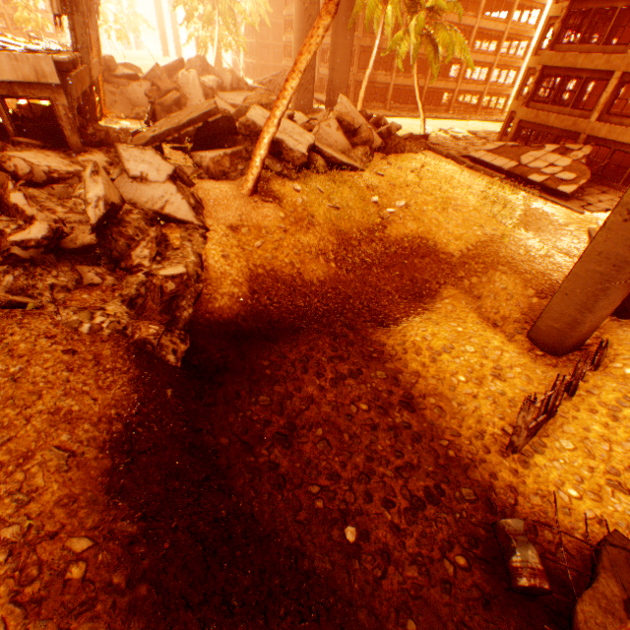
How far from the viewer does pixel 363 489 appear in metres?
6.13

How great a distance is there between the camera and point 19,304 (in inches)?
235

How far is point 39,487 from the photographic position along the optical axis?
13.7 ft

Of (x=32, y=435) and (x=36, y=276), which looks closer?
(x=32, y=435)

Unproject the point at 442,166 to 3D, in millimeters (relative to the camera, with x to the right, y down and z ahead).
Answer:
(7025, -8164, 17359)

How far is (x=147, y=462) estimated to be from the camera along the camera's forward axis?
514 cm

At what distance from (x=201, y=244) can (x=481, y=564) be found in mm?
9504

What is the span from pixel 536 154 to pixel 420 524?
2278cm

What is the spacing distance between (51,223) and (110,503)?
549 centimetres

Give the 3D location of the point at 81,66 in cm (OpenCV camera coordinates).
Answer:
(-902, -959, 1216)

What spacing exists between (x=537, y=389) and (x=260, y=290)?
8560mm

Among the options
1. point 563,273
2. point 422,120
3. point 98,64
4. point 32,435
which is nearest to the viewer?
point 32,435

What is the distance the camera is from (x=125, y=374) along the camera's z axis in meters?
5.97

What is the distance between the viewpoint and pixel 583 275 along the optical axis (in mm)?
8680

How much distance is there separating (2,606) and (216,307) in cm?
612

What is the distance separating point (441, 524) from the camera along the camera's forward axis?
5.86 meters

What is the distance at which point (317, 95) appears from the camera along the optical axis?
3369 centimetres

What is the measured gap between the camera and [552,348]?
9.88 metres

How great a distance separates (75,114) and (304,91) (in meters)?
18.1

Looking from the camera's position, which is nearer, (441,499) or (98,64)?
(441,499)

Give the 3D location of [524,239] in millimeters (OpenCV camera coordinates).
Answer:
(8944, -3220, 13469)

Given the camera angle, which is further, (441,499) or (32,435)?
(441,499)

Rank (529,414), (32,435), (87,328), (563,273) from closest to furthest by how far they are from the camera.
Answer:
(32,435) < (87,328) < (529,414) < (563,273)
